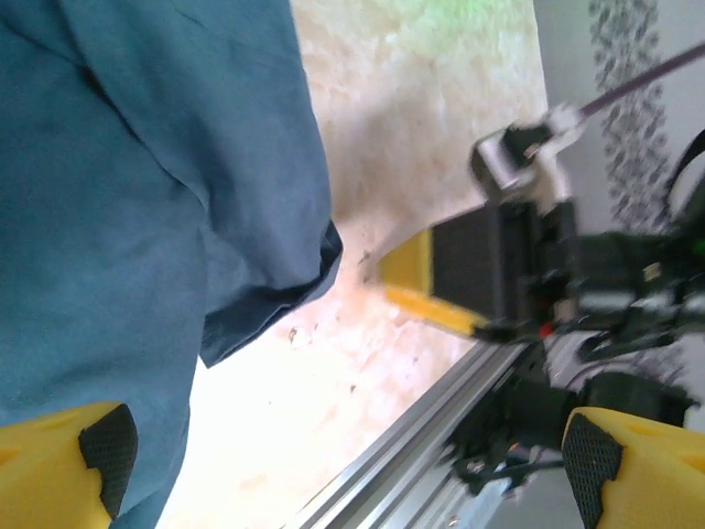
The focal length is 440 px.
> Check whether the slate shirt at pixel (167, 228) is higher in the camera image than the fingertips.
yes
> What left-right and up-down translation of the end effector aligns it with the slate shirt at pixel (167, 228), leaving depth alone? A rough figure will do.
8 centimetres to the left / 1 centimetre up
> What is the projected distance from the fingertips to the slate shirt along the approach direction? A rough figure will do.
10 centimetres
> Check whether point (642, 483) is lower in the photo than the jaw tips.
yes
